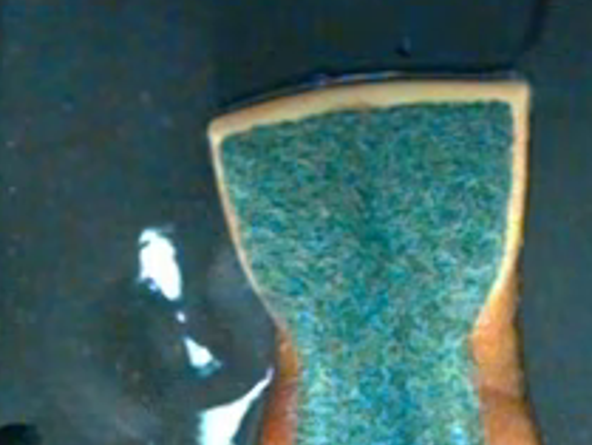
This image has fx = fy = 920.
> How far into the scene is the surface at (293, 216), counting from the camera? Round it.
6 inches
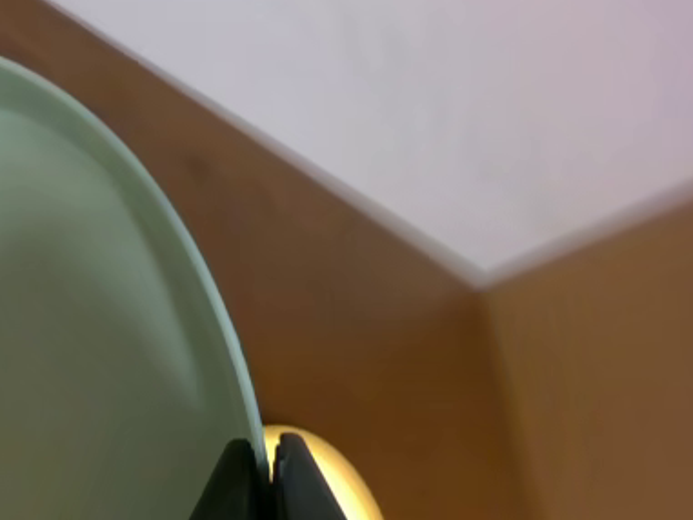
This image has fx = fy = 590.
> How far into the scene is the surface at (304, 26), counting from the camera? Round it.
19 inches
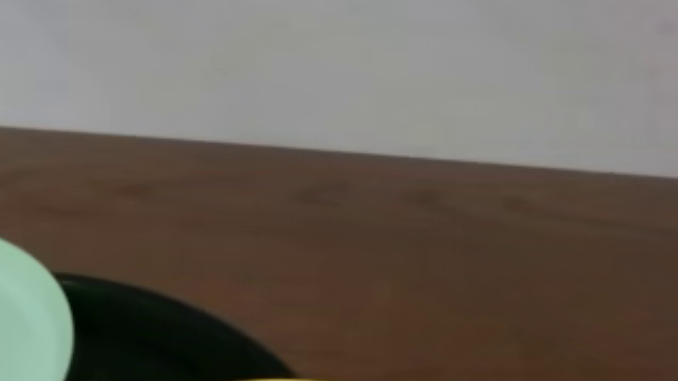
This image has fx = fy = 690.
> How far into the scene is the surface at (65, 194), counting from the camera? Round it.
20 inches
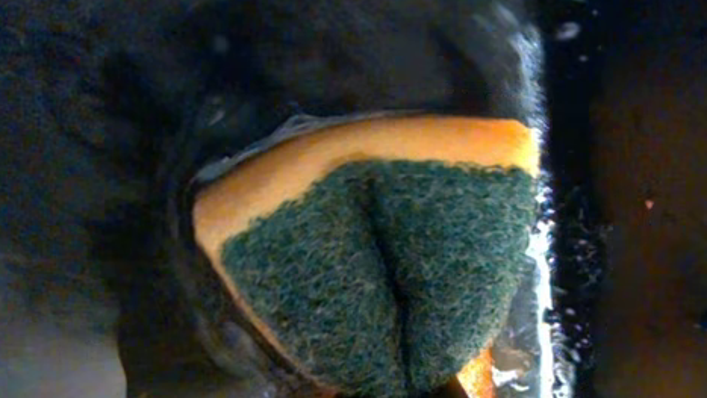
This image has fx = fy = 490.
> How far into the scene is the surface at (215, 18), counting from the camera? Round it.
3 inches
